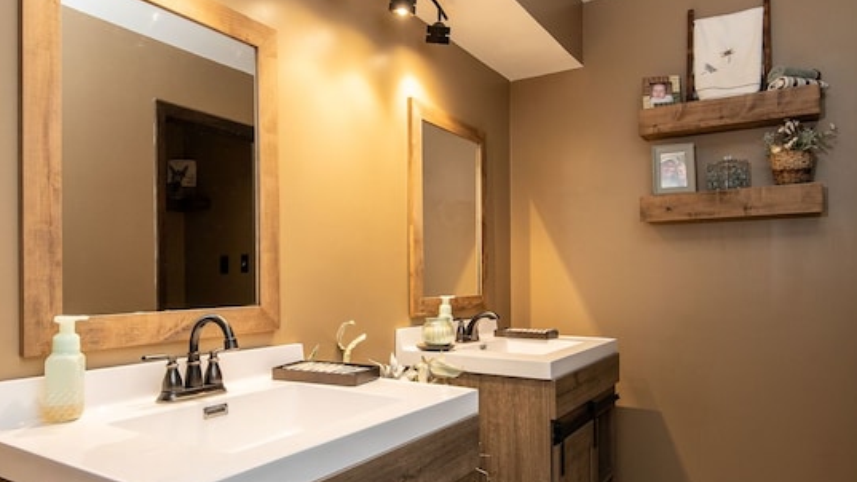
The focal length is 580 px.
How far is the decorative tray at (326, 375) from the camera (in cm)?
148.7
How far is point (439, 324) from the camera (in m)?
2.135
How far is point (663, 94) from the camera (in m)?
2.643
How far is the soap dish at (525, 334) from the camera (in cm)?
257.6
